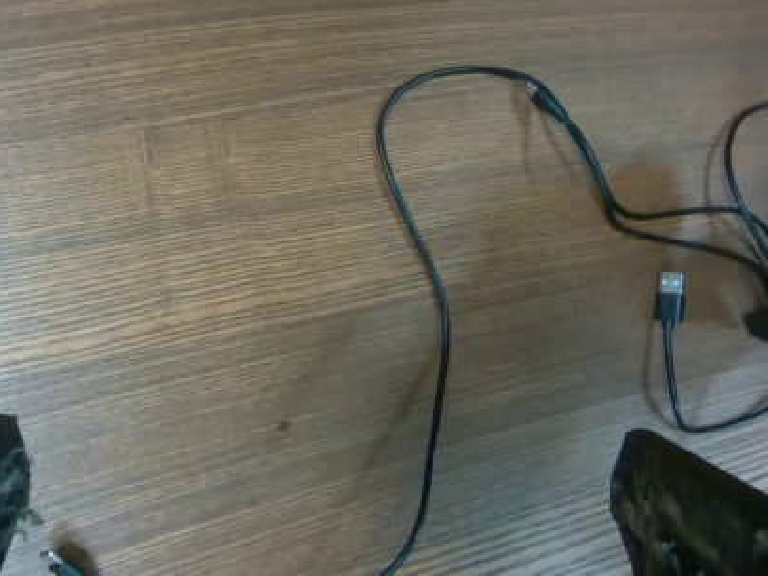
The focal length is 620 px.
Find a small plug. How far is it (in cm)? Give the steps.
Location: (672, 291)
Endpoints: (668, 326), (673, 273)
Apparent size = sqrt((673 - 668)^2 + (326 - 273)^2) = 53 px
Actual size: about 3.1 cm
Depth = focal length * actual size / apparent size = 620 * 3.1 / 53 = 36.3 cm
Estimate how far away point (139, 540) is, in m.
0.271
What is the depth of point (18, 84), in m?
0.278
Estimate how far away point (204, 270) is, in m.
0.291
